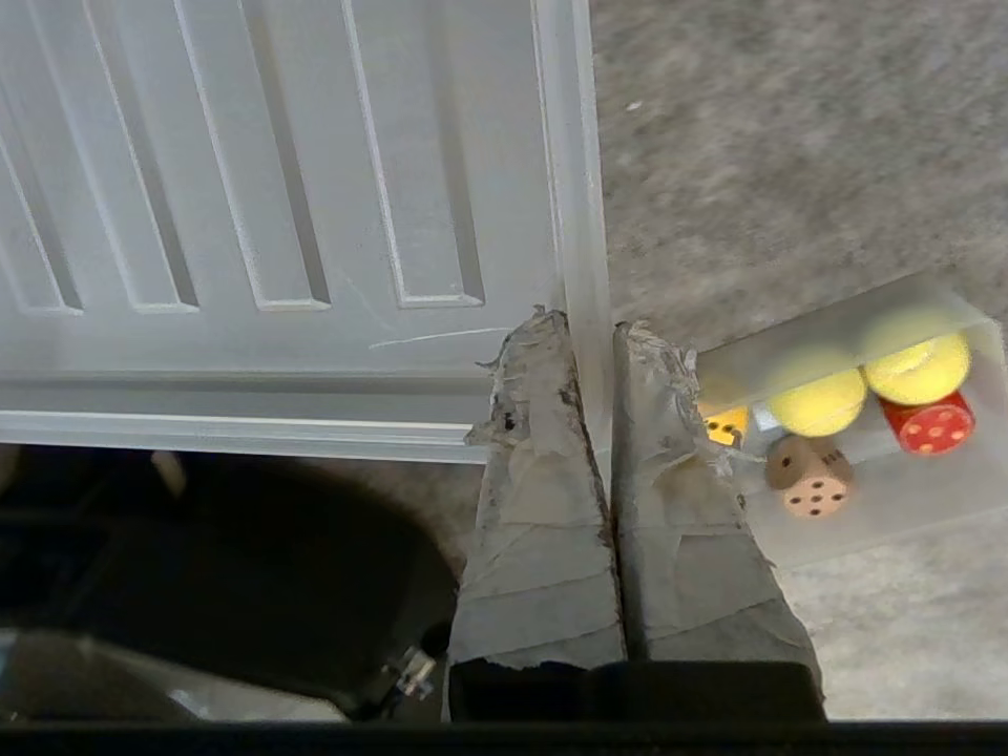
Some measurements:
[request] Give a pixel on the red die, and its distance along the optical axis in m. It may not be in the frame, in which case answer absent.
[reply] 929,422, 0.473 metres
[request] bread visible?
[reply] nope
